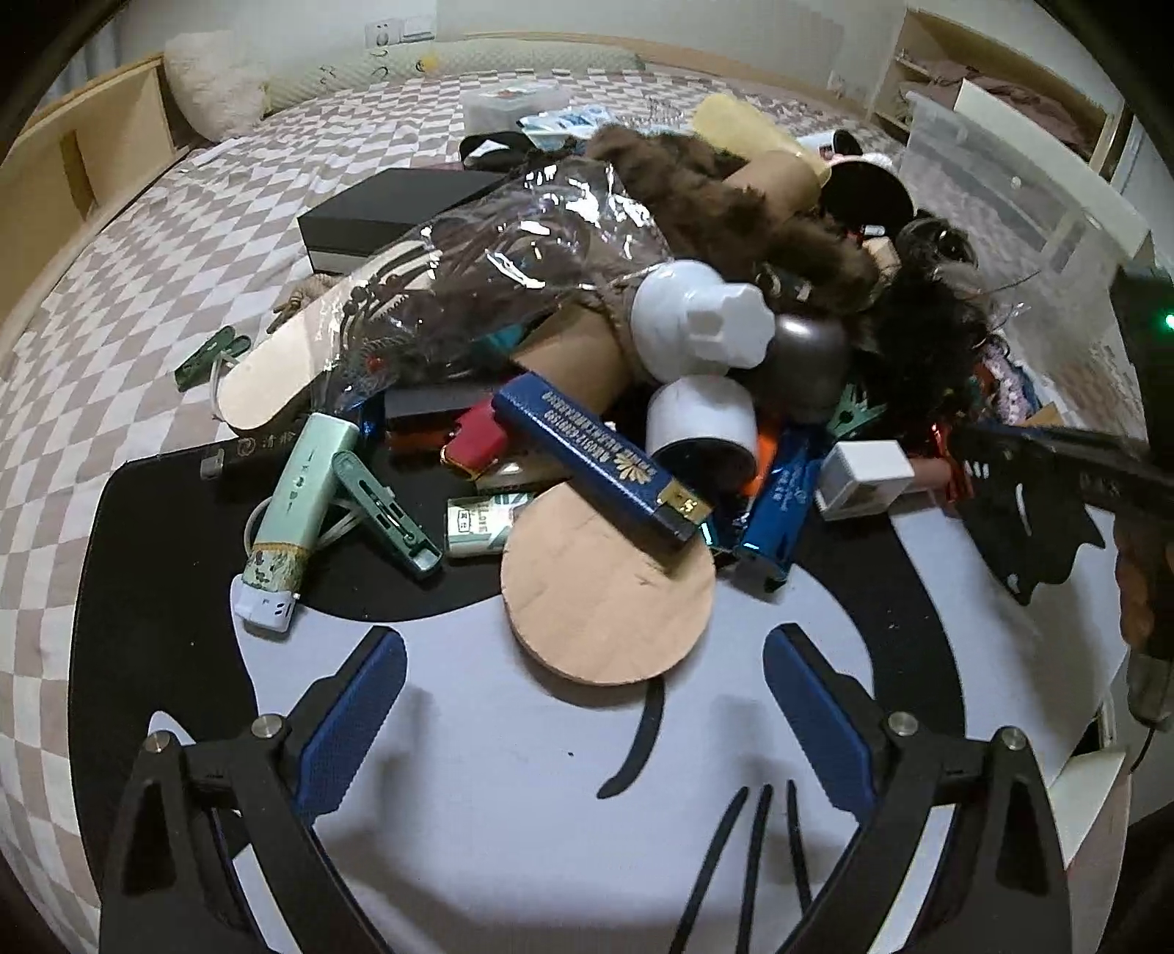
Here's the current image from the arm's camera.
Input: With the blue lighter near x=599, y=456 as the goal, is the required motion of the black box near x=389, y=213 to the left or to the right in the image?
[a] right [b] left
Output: a
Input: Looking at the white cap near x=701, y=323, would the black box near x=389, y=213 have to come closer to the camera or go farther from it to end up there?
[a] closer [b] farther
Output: a
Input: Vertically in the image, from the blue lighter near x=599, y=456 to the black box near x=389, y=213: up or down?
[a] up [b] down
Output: a
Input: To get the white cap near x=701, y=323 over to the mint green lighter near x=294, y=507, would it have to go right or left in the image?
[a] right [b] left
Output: b
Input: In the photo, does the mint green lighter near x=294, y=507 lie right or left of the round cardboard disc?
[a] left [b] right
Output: a
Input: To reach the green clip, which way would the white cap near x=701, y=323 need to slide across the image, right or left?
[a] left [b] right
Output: a
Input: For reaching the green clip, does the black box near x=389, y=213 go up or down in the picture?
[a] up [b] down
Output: b
